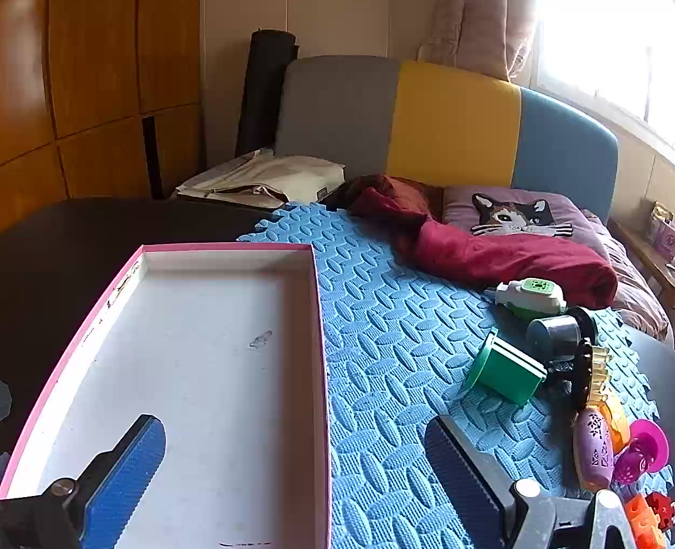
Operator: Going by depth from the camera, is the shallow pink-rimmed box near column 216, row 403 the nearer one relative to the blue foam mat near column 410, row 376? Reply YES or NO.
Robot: YES.
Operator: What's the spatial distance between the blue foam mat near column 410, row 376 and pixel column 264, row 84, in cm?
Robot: 114.2 cm.
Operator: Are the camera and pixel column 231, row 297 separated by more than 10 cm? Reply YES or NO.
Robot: YES.
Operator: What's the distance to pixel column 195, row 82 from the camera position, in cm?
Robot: 120.3 cm.
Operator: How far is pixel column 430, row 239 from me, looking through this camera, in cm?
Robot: 37.2 cm.
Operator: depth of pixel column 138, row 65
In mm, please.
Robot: 871 mm.
